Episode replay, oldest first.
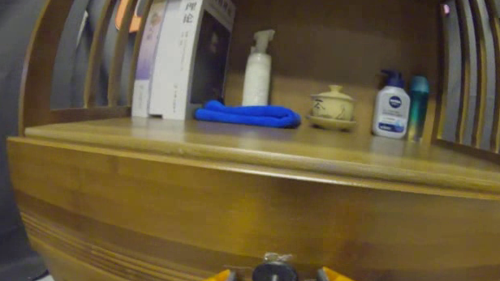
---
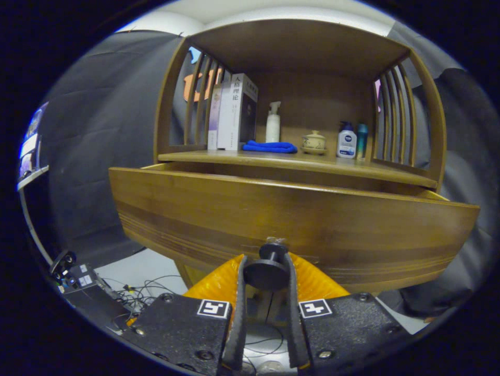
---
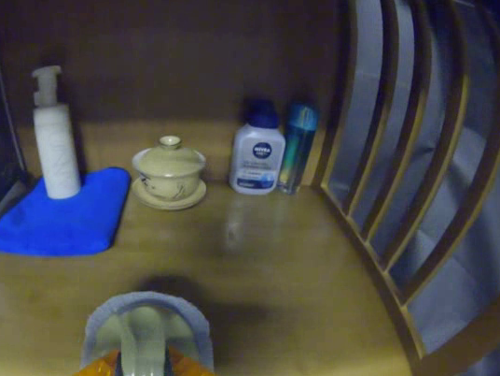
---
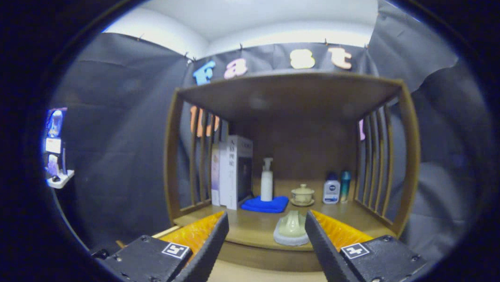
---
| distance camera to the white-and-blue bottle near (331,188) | 464 millimetres. |
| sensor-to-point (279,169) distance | 575 millimetres. |
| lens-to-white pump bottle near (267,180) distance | 535 millimetres. |
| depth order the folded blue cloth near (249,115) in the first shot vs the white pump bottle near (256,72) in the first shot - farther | The white pump bottle. |
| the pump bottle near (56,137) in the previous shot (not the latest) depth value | 280 millimetres. |
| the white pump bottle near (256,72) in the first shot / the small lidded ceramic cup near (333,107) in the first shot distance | 152 millimetres. |
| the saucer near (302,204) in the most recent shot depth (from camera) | 449 millimetres. |
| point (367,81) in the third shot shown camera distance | 310 millimetres. |
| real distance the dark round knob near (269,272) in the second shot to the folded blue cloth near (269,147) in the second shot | 385 millimetres. |
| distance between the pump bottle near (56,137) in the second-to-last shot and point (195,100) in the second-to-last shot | 169 millimetres. |
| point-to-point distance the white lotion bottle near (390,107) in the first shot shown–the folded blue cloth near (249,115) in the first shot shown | 253 millimetres. |
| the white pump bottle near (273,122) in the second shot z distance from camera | 502 millimetres. |
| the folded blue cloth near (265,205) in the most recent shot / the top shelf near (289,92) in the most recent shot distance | 383 millimetres. |
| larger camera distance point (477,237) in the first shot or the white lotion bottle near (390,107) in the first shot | The white lotion bottle near (390,107) in the first shot. |
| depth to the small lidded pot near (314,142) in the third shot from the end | 451 millimetres. |
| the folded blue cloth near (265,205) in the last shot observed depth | 433 millimetres. |
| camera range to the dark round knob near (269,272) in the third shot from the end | 100 millimetres. |
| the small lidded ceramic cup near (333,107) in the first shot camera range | 391 millimetres. |
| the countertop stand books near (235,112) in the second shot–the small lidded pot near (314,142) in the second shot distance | 248 millimetres. |
